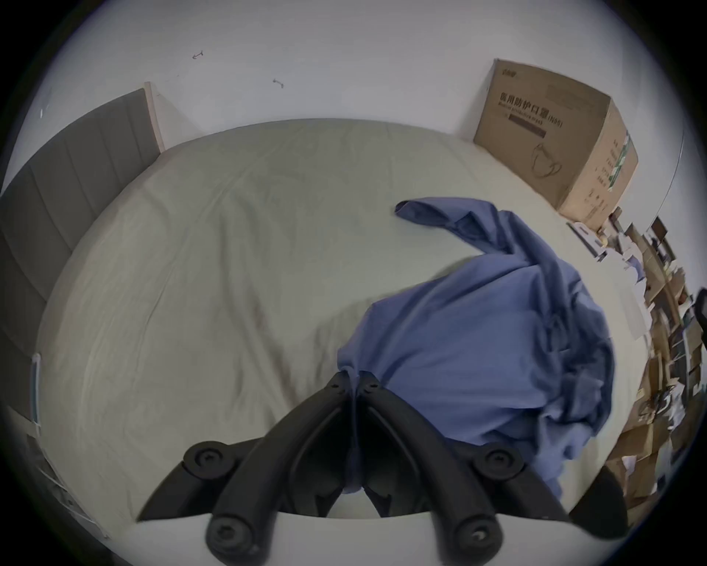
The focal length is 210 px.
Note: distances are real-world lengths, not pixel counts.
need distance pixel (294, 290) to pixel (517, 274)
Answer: 0.243 m
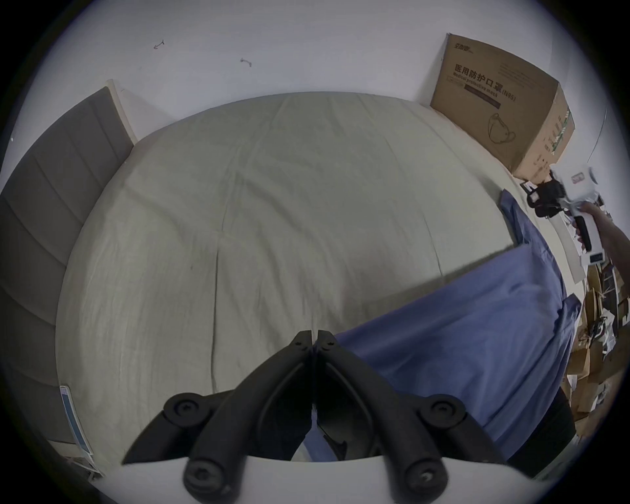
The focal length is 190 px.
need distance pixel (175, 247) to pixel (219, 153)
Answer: 0.225 m
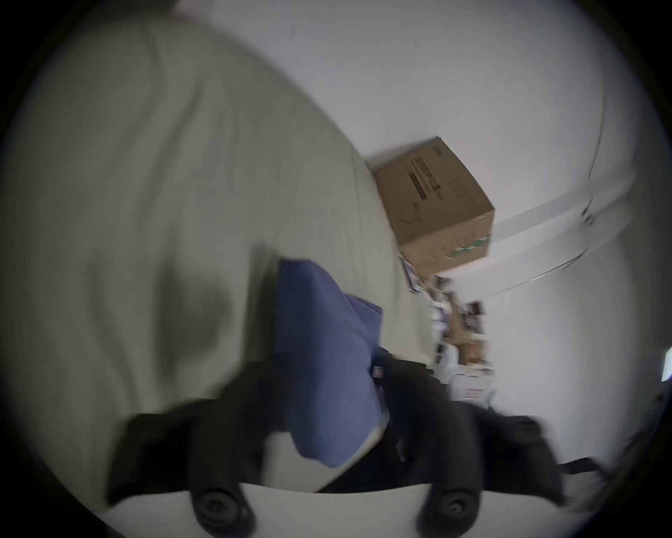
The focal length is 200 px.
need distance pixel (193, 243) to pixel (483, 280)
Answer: 3.401 m
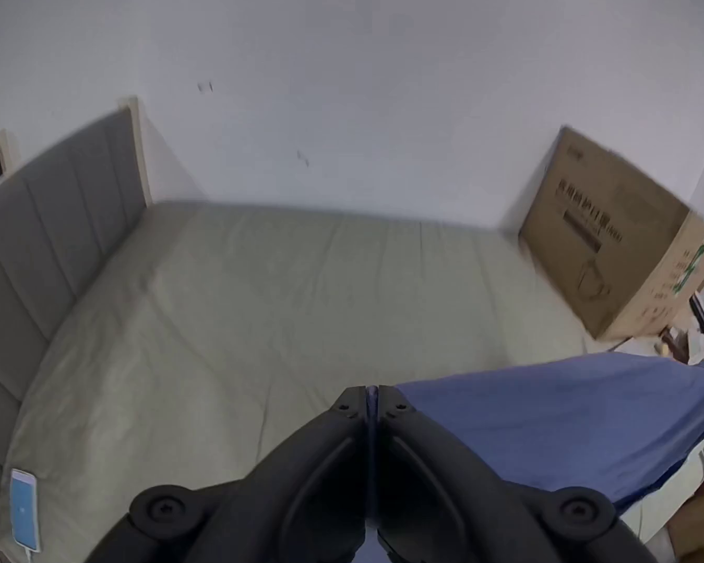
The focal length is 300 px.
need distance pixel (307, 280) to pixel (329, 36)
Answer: 0.695 m
